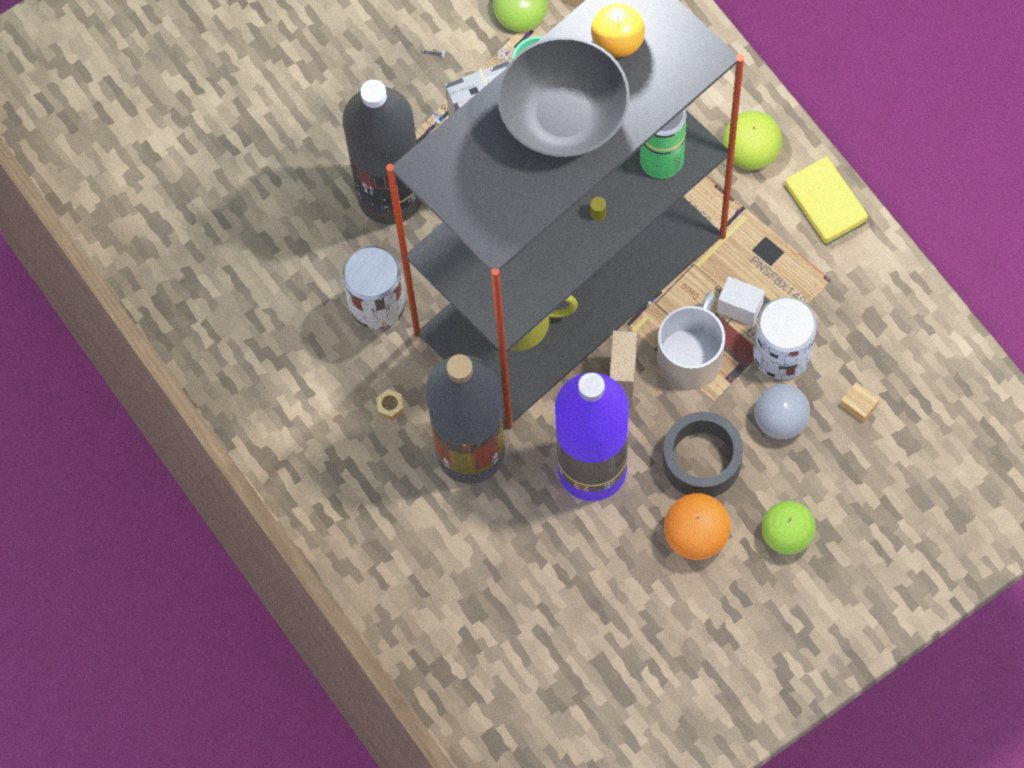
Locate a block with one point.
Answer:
[859, 402]

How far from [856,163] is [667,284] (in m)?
0.846

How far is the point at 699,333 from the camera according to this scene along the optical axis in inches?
149.65

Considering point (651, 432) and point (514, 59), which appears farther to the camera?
point (651, 432)

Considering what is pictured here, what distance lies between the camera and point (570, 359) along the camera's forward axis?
3.789 meters

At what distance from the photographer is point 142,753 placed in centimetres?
428.9

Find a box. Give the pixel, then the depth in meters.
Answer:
[624,361], 3.695 meters

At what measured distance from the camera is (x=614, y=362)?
12.122 feet

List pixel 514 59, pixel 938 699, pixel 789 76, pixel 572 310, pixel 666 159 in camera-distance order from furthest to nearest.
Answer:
pixel 789 76 > pixel 938 699 > pixel 572 310 > pixel 666 159 > pixel 514 59

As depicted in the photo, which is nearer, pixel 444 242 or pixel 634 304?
pixel 444 242

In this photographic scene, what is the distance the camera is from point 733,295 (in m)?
3.772

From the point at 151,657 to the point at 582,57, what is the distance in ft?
4.604

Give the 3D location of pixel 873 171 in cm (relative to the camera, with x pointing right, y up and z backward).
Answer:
(55.8, 32.8, -456.9)

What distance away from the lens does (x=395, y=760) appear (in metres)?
3.941

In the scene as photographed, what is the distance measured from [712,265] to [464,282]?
0.428m

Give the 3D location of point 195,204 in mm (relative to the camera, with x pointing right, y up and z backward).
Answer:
(-416, 236, -3888)

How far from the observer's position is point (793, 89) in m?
4.620

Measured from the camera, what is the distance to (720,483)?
368.7 cm

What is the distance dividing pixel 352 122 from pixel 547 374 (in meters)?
0.417
